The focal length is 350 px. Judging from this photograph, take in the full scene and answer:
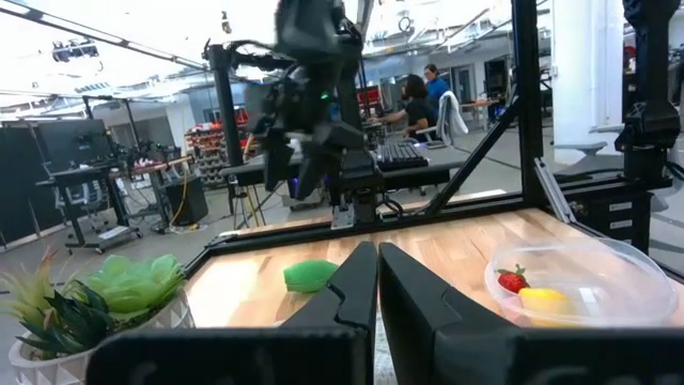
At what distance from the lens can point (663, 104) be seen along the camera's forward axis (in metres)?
0.716

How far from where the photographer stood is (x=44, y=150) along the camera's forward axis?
3.352 meters

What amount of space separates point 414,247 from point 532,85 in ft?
1.377

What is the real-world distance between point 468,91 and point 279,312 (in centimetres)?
463.9

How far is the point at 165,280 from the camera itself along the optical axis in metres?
0.310

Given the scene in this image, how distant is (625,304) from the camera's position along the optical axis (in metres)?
0.343

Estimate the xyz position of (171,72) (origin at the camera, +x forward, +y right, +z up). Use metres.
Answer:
(4.290, -2.167, 1.544)

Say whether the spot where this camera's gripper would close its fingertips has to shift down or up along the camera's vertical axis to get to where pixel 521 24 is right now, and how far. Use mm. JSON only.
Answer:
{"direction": "up", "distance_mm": 361}

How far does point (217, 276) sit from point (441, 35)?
180.47 inches

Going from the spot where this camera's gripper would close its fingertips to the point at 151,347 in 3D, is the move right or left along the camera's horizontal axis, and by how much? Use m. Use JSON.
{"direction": "left", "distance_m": 0.030}

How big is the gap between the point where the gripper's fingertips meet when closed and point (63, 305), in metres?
0.283

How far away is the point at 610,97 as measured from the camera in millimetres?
3324

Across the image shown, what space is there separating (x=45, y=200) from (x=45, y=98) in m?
1.334

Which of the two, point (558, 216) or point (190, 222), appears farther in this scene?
point (190, 222)

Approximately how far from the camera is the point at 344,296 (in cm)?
6.9

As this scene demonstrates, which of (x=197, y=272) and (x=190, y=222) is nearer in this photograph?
(x=197, y=272)

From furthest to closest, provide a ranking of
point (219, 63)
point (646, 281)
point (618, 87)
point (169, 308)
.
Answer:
point (618, 87) → point (219, 63) → point (646, 281) → point (169, 308)

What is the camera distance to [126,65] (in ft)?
13.651

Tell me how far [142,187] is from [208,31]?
202.1cm

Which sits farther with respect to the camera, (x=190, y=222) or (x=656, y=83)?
(x=190, y=222)

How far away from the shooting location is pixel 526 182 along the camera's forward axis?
748mm

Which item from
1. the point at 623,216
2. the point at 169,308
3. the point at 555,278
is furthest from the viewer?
the point at 623,216

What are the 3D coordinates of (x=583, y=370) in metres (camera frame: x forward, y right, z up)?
(0.036, 0.025, -0.018)

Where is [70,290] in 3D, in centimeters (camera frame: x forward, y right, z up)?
(27.4, -22.1, -7.6)

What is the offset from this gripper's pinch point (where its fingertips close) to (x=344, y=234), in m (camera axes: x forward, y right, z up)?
(0.656, -0.011, -0.067)

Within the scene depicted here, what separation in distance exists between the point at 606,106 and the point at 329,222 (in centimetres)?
373.4

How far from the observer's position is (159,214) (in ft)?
12.197
